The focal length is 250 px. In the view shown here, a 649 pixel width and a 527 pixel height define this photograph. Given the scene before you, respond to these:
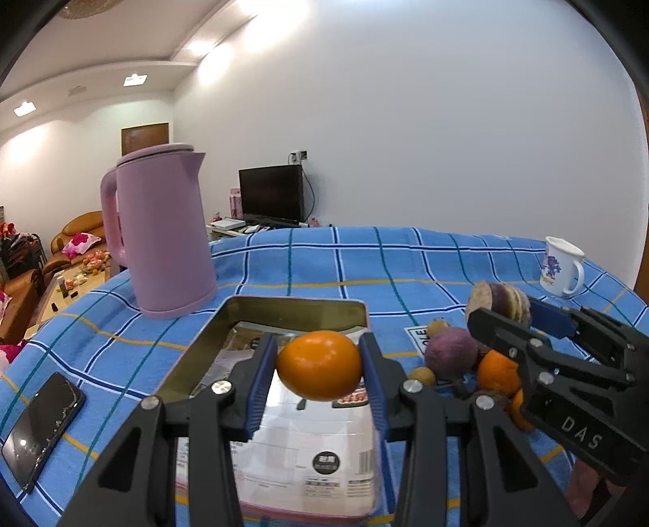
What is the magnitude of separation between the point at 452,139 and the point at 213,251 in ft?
4.53

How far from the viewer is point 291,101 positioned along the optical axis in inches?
65.62

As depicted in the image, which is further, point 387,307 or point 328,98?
point 328,98

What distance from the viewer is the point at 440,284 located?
0.37m

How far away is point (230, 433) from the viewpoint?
0.06 metres

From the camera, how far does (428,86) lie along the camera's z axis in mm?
1037

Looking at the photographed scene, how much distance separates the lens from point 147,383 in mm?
185

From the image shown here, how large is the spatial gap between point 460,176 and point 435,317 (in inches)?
49.22

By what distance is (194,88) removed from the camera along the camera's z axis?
2469 millimetres

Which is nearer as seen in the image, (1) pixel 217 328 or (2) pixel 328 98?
(1) pixel 217 328

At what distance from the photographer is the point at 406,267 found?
0.41 meters

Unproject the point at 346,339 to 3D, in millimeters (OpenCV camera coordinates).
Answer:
(13, 29, 112)

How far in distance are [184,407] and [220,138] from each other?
9.966 ft

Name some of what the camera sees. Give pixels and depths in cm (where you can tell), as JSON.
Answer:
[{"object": "open tin tray", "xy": [291, 303], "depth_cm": 25.8}, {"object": "pink kettle", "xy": [162, 230], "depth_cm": 26.6}, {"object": "phone", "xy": [42, 425]}, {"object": "white mug", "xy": [561, 265]}]

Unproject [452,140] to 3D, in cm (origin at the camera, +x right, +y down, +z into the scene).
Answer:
(76.5, -77.6, 110.4)

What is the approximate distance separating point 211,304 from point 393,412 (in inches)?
12.70

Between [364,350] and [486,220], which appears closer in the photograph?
[364,350]

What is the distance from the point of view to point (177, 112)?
2956mm
